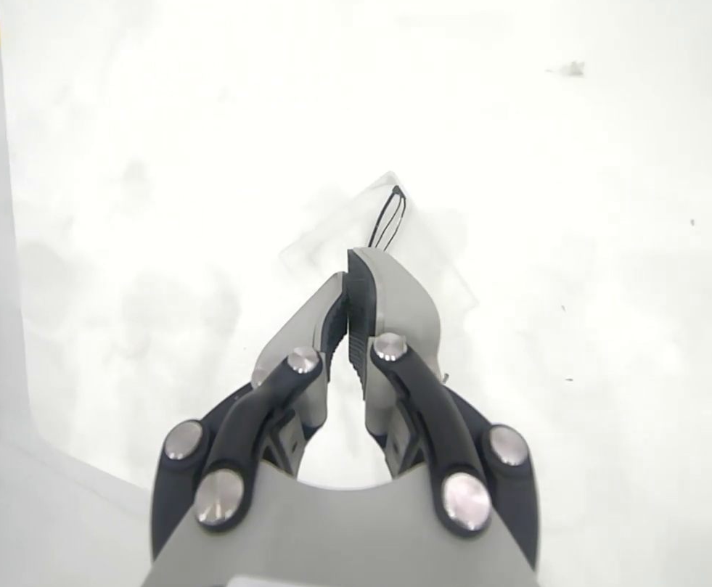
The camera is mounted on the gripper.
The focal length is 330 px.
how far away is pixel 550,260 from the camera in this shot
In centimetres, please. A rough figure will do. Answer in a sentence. The z-distance from the camera to pixel 550,260 is 20 centimetres.
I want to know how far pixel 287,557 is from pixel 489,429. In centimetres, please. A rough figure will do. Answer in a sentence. Between pixel 287,557 and pixel 489,429, the distance is 5 centimetres.
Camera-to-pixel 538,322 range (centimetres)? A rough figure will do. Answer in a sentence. Pixel 538,322 lies at roughly 21 centimetres from the camera.
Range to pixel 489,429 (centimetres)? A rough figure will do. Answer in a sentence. In this image, the depth of pixel 489,429 is roughly 8 centimetres.
